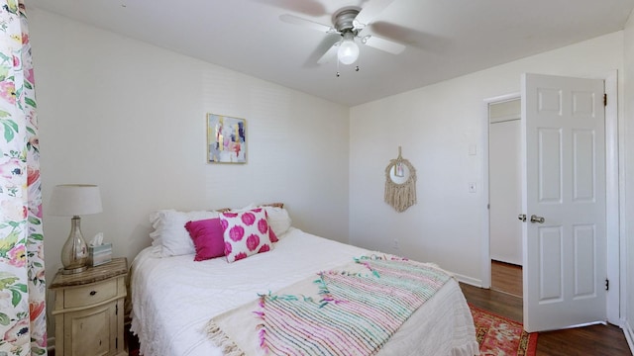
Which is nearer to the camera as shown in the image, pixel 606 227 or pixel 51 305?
pixel 51 305

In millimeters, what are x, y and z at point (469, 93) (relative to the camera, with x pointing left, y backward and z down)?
(-1756, -2828, -978)

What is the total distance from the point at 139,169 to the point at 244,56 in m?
1.42

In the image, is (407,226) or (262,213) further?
(407,226)

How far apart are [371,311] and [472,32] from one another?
2.23 metres

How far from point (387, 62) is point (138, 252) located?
2.94 m

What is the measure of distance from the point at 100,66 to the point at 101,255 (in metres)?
1.47

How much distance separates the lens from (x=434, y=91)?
310 cm

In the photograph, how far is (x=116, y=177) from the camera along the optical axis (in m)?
2.02

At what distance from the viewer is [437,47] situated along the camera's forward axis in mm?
2225

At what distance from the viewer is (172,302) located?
1.28m

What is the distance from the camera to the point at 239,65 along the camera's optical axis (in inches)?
102

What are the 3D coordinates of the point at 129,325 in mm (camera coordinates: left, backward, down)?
(1537, -2006, 1213)

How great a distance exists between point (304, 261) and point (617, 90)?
292 centimetres

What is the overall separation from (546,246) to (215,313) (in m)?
2.52

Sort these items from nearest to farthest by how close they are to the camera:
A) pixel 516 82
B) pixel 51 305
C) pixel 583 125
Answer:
pixel 51 305
pixel 583 125
pixel 516 82

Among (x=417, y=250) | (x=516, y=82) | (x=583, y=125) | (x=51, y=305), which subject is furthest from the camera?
(x=417, y=250)

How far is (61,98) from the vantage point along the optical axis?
1794mm

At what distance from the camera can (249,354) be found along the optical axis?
0.88 meters

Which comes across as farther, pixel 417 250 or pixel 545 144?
pixel 417 250

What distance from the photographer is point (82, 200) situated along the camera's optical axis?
1541 mm

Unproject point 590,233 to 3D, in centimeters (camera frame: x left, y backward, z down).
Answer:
(-232, -207, 47)

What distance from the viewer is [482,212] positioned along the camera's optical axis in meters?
2.75
